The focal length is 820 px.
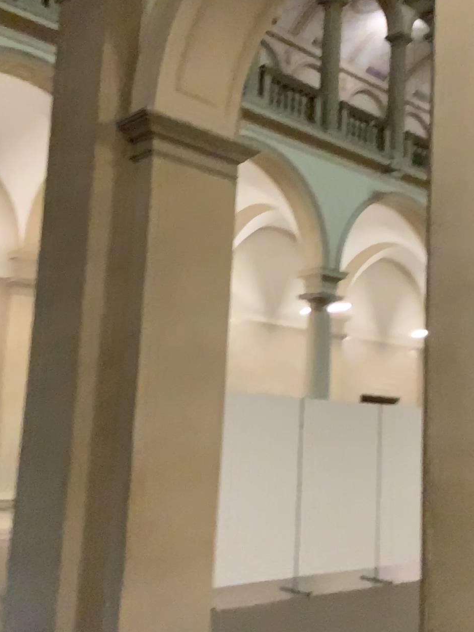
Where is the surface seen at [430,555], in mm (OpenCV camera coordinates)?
(556, 687, 2315)

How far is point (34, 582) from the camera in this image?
3961 mm

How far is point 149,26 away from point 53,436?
215 centimetres

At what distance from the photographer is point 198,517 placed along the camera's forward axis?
419cm

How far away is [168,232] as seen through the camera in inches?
168

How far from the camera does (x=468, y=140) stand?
241 centimetres

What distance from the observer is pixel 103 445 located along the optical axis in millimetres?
4079

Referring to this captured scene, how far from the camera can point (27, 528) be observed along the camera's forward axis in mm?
4007

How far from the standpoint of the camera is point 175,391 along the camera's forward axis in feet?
13.8

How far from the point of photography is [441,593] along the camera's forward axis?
2.25 metres

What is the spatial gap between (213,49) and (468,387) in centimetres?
274

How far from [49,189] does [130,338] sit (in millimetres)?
974

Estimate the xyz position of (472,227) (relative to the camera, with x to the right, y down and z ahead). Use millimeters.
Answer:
(689, -258, 2355)

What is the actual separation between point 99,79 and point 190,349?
149cm

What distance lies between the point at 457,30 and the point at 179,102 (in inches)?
81.7

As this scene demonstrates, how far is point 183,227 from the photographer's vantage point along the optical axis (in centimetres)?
431

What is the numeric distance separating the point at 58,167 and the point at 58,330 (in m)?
0.93

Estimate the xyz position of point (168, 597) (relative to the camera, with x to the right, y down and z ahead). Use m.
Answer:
(-0.34, 1.39, 4.07)
